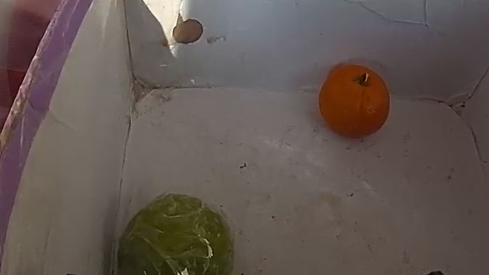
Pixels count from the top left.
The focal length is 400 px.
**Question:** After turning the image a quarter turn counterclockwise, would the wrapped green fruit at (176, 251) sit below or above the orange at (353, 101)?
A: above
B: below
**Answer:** B

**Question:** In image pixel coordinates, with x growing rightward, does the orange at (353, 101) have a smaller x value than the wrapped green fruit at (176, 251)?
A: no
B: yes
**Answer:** A

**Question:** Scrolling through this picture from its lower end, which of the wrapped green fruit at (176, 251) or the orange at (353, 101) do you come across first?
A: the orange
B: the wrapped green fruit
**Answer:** B

